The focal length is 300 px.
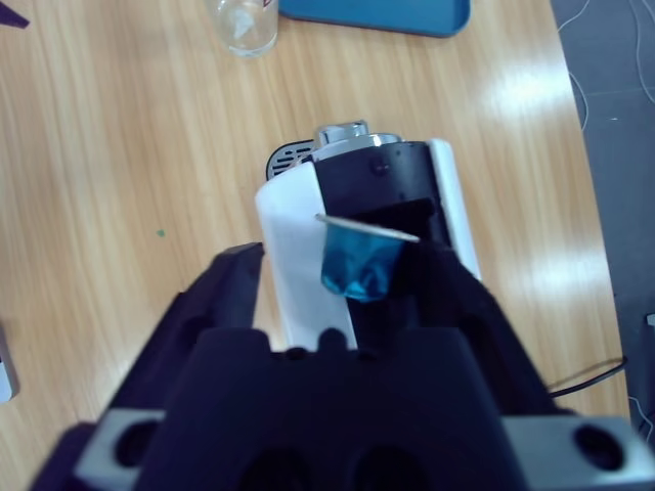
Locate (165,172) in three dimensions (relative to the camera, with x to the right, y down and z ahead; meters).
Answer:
(-0.172, -0.089, 0.307)

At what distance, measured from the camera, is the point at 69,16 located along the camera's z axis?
0.947ft

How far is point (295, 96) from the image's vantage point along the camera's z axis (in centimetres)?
32.8

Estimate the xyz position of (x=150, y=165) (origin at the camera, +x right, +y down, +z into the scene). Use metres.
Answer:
(-0.185, -0.095, 0.304)

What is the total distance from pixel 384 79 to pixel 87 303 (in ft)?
1.283

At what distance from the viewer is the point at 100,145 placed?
29.6cm

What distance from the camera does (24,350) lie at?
0.285 metres

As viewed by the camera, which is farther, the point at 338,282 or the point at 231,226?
the point at 231,226

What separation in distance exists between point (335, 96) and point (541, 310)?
0.359m

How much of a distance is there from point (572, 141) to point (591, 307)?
21.6 centimetres

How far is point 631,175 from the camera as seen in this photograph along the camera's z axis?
1.307 m

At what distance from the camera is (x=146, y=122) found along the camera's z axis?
30.3 cm

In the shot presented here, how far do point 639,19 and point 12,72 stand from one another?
225.1 centimetres

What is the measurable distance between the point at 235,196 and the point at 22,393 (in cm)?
28.4

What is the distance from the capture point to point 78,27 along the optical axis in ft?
0.953

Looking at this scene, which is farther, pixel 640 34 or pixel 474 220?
pixel 640 34

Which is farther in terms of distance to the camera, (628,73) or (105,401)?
(628,73)

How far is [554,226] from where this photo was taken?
1.255ft

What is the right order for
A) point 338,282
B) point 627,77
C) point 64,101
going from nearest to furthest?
point 338,282 → point 64,101 → point 627,77

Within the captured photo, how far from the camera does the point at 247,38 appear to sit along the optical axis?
293 mm

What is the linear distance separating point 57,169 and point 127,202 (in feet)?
0.233

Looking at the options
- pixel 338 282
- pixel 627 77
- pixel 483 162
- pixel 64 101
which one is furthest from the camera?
pixel 627 77

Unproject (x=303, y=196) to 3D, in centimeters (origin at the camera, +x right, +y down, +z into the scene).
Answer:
(-1.3, -2.5, 12.1)
